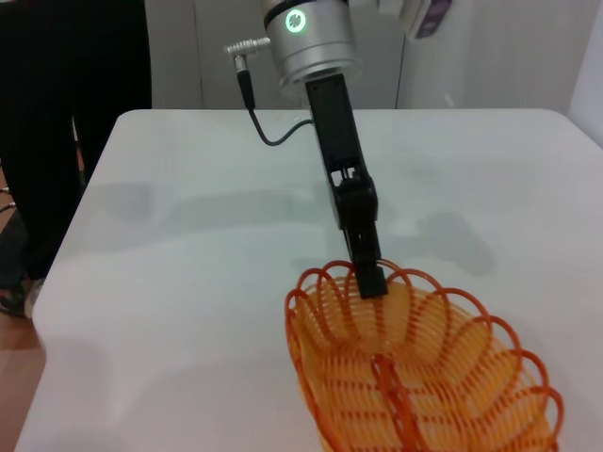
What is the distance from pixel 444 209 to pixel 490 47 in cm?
57.5

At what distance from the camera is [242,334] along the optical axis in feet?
1.39

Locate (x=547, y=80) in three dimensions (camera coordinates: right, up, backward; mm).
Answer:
(359, 220, -861)

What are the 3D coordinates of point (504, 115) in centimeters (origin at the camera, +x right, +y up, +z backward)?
(27.2, 15.6, -79.4)

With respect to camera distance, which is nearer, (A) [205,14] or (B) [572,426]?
(B) [572,426]

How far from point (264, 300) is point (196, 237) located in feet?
0.34

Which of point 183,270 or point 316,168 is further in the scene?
point 316,168

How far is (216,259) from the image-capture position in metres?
0.49

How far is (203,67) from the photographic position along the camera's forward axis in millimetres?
1391

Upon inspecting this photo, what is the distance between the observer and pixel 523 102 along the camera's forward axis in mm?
934

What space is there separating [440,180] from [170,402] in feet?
1.28

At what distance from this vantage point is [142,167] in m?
0.62

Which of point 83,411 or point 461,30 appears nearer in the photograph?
point 83,411

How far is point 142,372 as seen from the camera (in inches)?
15.28

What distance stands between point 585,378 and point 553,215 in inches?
8.70

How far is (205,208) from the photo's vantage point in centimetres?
55.7

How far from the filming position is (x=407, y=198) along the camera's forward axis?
1.958 ft
